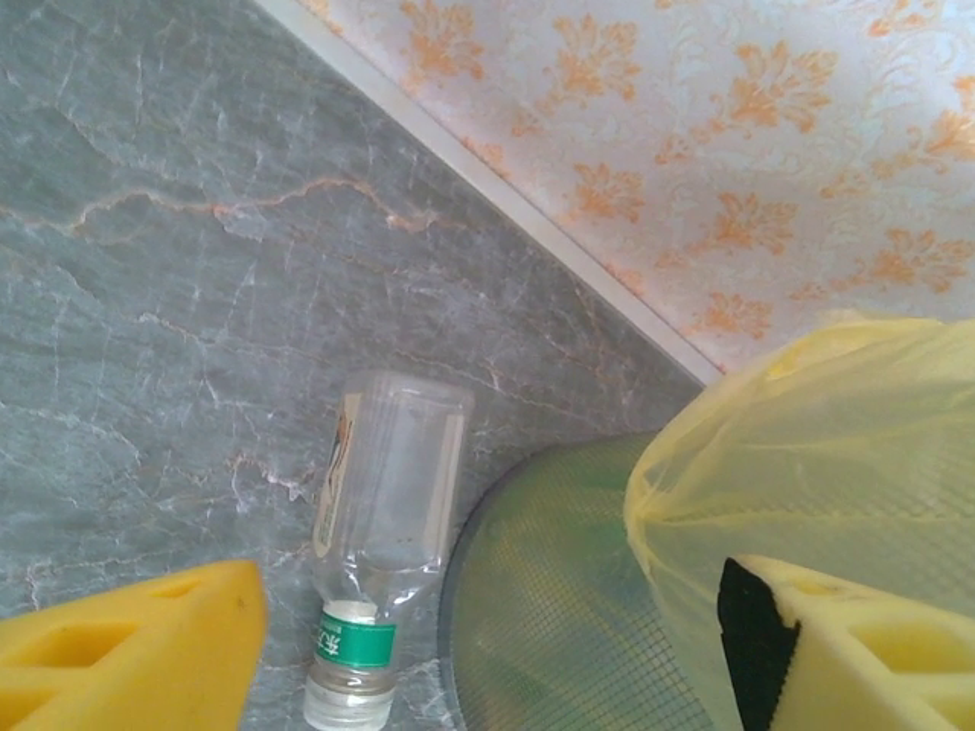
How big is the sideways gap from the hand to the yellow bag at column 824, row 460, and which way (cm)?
My estimate is 8.5 cm to the right.
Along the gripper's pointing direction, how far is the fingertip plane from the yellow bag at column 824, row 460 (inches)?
That'd be 2.3 in.
